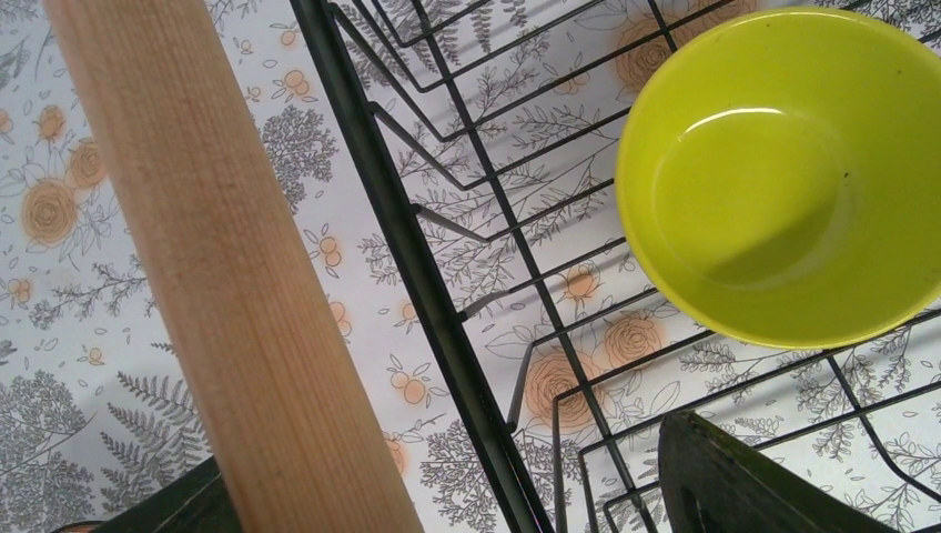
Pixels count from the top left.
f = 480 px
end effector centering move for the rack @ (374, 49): left by 0.059 m and up by 0.068 m
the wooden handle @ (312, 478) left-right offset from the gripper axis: left by 0.021 m
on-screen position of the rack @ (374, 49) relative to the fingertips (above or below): above
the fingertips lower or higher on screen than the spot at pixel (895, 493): higher
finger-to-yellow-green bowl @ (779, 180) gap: 0.173 m
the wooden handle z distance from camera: 0.059 m
